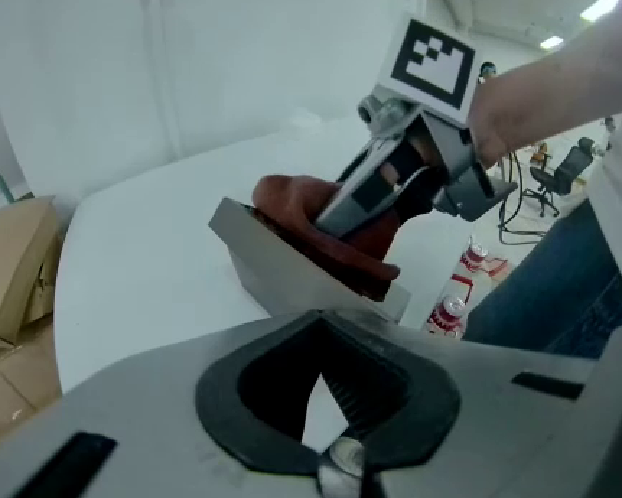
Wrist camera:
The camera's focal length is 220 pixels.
### Work out how far the point at <420, 104> is from the camera's viewpoint.
A) 109 millimeters
B) 70 millimeters
C) 171 millimeters
A

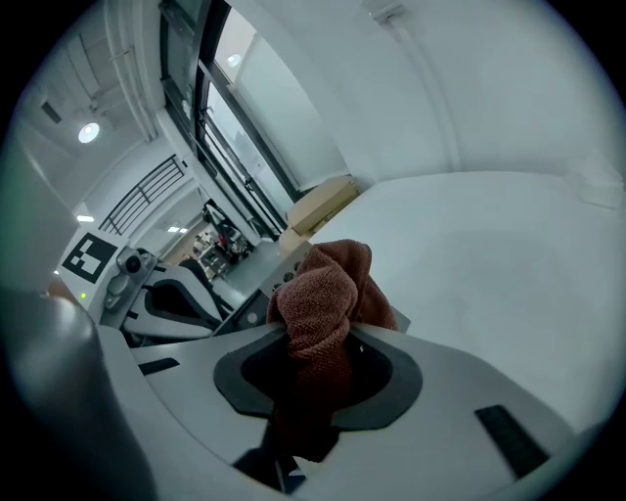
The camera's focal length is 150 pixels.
### Work out how far the point at <282, 190> is from the camera's viewpoint.
A) 2931 millimeters
B) 1610 millimeters
B

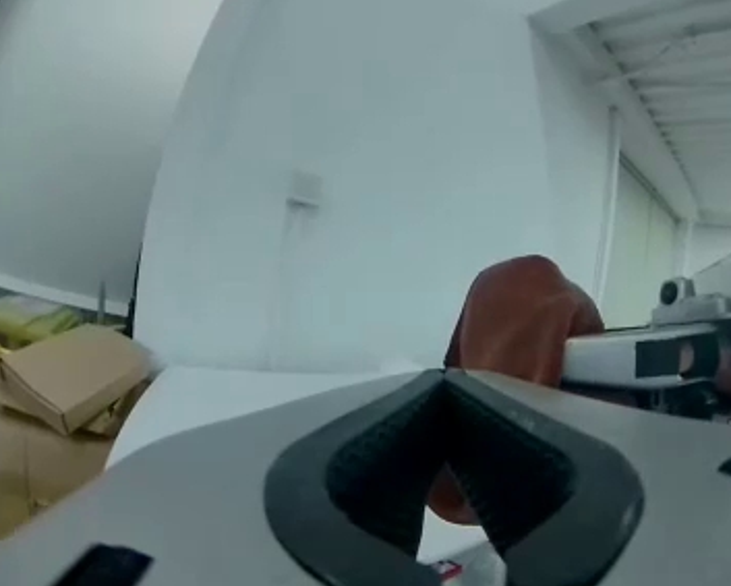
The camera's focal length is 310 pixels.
### Work out how far the point at <419, 307> is from the camera's viewpoint.
A) 1678 millimeters
B) 671 millimeters
C) 1061 millimeters
D) 424 millimeters
C

